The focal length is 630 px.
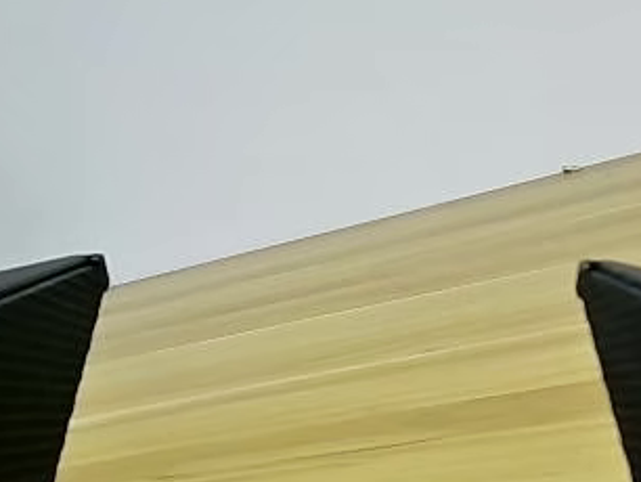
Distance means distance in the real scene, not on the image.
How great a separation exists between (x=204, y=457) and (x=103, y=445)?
0.292 ft

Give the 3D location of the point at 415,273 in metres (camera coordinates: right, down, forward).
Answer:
(0.084, 0.028, 0.562)

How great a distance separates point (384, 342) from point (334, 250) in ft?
0.998

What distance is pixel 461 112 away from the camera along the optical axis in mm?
751

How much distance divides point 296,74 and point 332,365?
454 millimetres

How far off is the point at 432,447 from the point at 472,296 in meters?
0.189

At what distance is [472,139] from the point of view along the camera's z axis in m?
0.758

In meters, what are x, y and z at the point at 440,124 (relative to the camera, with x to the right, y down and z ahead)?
(0.146, -0.141, 0.760)

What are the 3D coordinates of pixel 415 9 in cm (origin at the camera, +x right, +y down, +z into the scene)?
(11.1, -27.0, 72.6)

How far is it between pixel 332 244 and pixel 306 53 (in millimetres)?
235

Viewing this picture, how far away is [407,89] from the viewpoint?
75.4 centimetres

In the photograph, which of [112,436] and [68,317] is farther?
[112,436]

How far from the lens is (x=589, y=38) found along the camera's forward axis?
0.699 meters

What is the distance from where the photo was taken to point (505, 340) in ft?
1.262

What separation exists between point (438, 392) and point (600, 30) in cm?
52.9

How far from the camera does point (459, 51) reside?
28.78 inches

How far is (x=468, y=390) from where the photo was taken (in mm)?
343

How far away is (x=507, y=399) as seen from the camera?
1.065 ft

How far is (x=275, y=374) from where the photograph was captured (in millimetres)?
439
